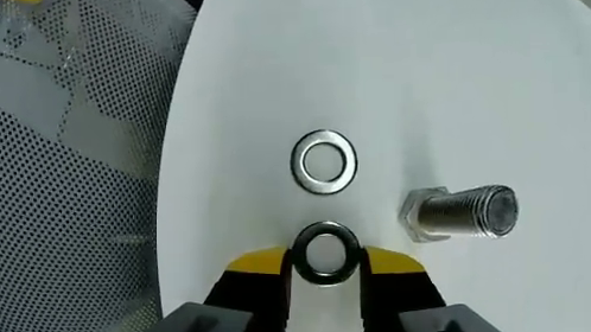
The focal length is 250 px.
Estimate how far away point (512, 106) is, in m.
0.148
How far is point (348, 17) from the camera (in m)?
0.169
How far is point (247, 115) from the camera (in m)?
0.147
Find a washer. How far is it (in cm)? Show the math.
Position in the image: (324, 135)
Opposite edges: (291, 161), (356, 161)
Apparent span = 356 - 291 = 65 px
Real span ≈ 3.6 cm
Distance from the camera = focal length * real span / apparent span = 250 * 3.6 / 65 = 13.8 cm
